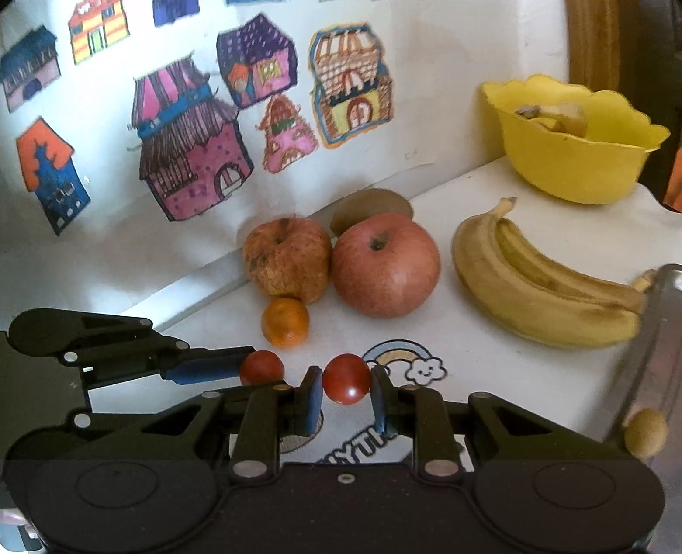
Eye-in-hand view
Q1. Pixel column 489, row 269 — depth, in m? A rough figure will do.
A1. 0.19 m.

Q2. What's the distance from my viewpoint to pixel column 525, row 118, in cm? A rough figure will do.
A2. 23 cm or so.

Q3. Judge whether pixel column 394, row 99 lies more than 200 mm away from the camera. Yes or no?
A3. yes

